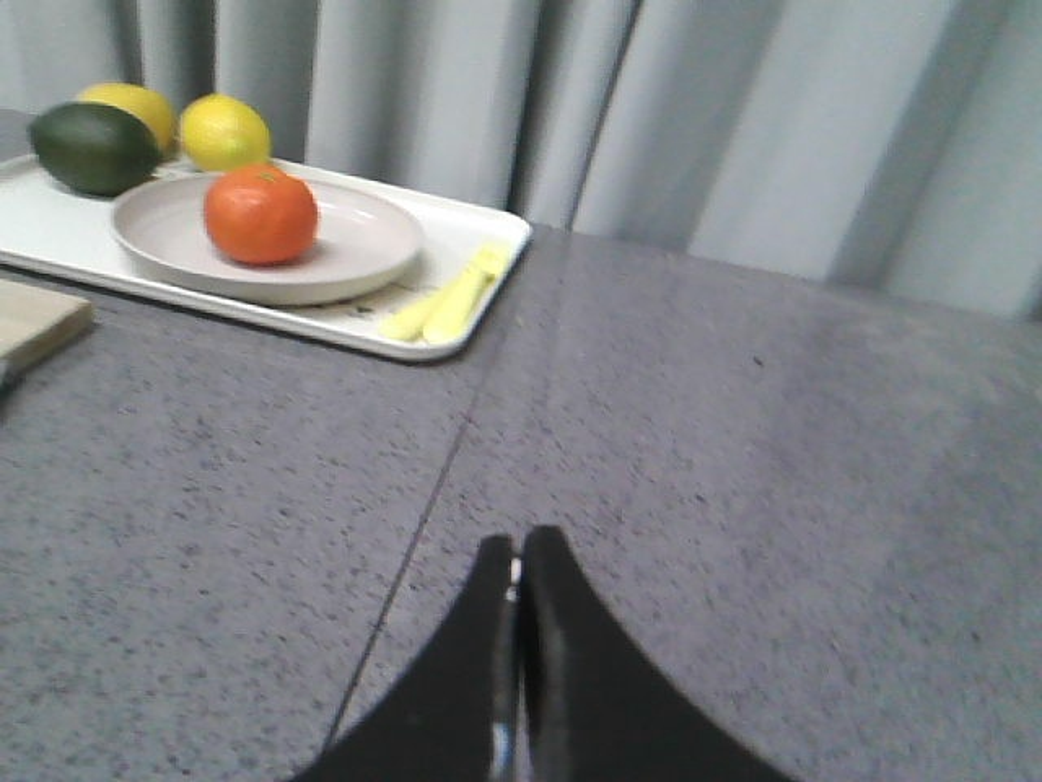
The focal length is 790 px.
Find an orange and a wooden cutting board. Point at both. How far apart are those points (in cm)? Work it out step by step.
Orange: pixel (258, 210), depth: about 50.2 cm
Wooden cutting board: pixel (41, 318), depth: about 40.8 cm
Difference across the image: about 10.7 cm
Depth difference = 50.2 - 40.8 = 9.4 cm
Total distance = sqrt(difference across the image^2 + depth difference^2) = sqrt(10.7^2 + 9.4^2) = 14.2 cm
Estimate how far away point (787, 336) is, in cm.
56.5
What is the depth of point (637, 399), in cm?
45.3
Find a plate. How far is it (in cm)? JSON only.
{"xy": [367, 245], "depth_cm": 58.2}
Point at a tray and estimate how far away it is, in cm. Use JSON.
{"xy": [56, 232], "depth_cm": 54.2}
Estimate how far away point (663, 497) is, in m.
0.373
